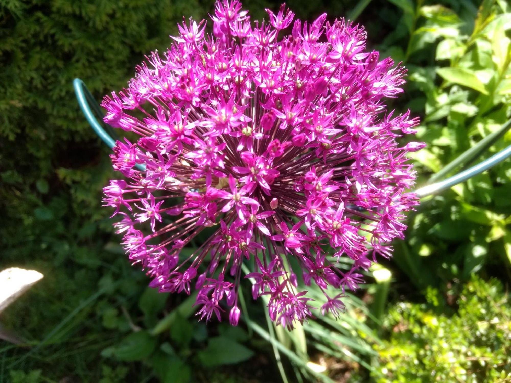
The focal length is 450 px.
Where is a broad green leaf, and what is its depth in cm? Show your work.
Position in the image: (223, 352)
Edge pixels: (197, 354), (251, 350)
Size in pixels = √((251 - 197)² + (354 - 350)²) = 54 px
True size ≈ 5.2 cm
Distance = focal length · true size / size in pixels = 450 · 5.2 / 54 = 43.3 cm
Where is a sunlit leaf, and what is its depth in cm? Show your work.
Position in the image: (462, 78)
Edge pixels: (437, 69), (487, 92)
Size in pixels = √((487 - 437)² + (92 - 69)²) = 55 px
True size ≈ 4.7 cm
Distance = focal length · true size / size in pixels = 450 · 4.7 / 55 = 38.5 cm
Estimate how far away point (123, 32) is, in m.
0.411
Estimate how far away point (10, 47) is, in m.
0.372
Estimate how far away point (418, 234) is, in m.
0.461
